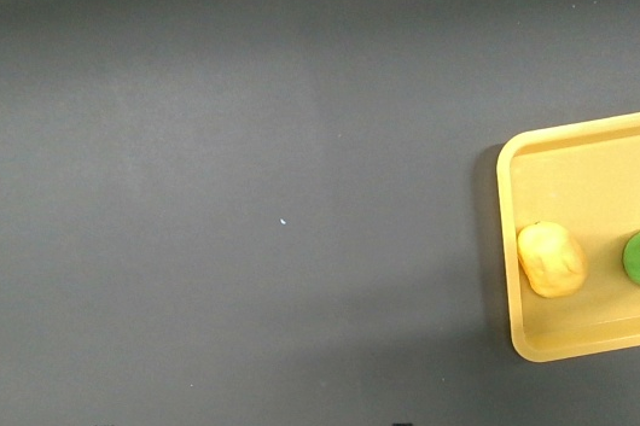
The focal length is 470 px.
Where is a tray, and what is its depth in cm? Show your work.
Pixel: (591, 176)
Endpoints: (580, 123), (600, 351)
Size in pixels = √((600 − 580)² + (351 − 123)²) = 229 px
Physical size ≈ 25.9 cm
Depth = focal length × physical size ÷ size in pixels = 470 × 25.9 ÷ 229 = 53.2 cm
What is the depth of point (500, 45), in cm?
50.6
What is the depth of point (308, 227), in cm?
53.3
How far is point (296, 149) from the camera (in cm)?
51.9
